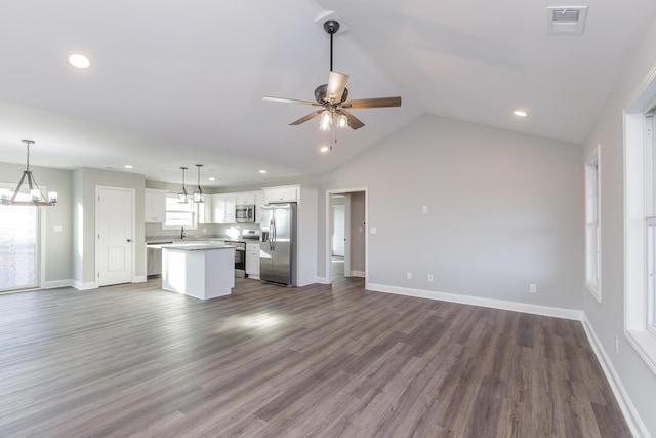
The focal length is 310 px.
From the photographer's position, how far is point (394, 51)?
127 inches

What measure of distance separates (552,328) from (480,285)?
3.88 feet

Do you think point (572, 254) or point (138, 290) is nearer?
point (572, 254)

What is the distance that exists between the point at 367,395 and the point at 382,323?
1761mm

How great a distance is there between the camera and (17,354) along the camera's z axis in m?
3.13

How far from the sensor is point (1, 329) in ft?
12.6

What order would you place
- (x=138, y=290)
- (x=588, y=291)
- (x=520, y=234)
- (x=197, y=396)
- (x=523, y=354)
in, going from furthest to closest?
1. (x=138, y=290)
2. (x=520, y=234)
3. (x=588, y=291)
4. (x=523, y=354)
5. (x=197, y=396)

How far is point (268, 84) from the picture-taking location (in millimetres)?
3533

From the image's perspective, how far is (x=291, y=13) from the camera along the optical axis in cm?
267

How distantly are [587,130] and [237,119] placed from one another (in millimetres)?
4378

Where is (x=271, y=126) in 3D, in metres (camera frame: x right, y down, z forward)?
(-0.83, -1.34, 4.49)

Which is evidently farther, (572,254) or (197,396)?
(572,254)

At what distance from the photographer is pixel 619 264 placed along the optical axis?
8.03ft

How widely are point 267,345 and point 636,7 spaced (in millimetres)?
3892

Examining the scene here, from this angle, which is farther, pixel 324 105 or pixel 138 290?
pixel 138 290

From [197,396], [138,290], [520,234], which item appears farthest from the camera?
[138,290]

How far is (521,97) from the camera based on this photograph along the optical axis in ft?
11.2

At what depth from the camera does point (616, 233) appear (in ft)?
8.34

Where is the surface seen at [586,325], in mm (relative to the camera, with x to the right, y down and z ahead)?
(3275, 1349, 3900)

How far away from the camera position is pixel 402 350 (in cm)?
329

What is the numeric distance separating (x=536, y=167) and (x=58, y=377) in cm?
613

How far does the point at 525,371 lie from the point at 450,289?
8.18 ft

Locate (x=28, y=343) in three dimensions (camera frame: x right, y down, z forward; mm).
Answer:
(-3332, 1378, 3426)
